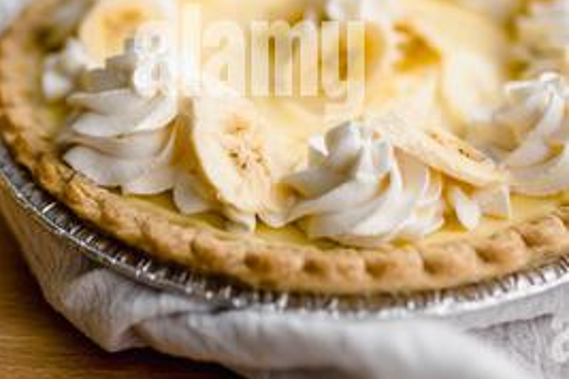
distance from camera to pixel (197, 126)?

Roughly 48.6 cm from the viewpoint.

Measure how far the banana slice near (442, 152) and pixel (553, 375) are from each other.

Somewhere around 7.3 cm.

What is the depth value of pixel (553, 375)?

Estimated at 46.4 cm.

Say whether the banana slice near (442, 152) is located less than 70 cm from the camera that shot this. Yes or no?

yes

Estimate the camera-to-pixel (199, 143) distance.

Its depth is about 48.0 cm.

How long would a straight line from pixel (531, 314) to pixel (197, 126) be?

Around 11.5 cm.

